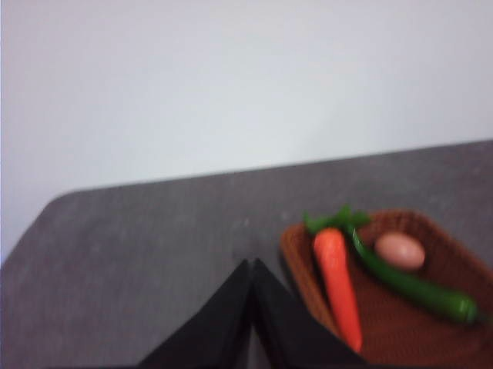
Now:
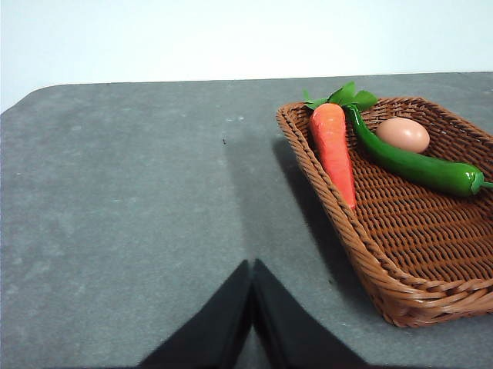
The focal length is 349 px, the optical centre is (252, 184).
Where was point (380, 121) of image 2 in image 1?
[376, 235]
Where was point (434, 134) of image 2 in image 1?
[428, 250]
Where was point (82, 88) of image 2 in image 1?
[97, 194]
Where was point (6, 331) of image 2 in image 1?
out of view
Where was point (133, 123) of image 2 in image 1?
[147, 237]
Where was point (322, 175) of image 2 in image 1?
hidden
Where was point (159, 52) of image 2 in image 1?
[166, 155]
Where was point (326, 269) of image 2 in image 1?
out of view
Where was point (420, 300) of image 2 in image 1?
out of view
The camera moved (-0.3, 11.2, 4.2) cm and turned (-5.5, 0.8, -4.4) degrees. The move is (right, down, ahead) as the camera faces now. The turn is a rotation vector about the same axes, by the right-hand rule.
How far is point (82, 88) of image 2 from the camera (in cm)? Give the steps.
Same point in image 1: (97, 194)
Lens distortion: small
Corrected for the turn = (97, 194) rotated by (5.5, -0.8, 4.4) degrees = (92, 148)
Parallax in y = 148 - 88 = 60 px
Pixels from centre = 148 - 184 = -36 px
Depth = (focal length * move down - pixels from centre * move ahead) / parallax = (349 * 11.2 - (-36) * 4.2) / 60 = (3908.8 - (-151.2)) / 60 = 4060 / 60 = 67.7 cm
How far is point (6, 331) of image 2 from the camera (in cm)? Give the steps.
Same point in image 1: out of view, so can't triangulate
Depth by eye ~ 23.9 cm
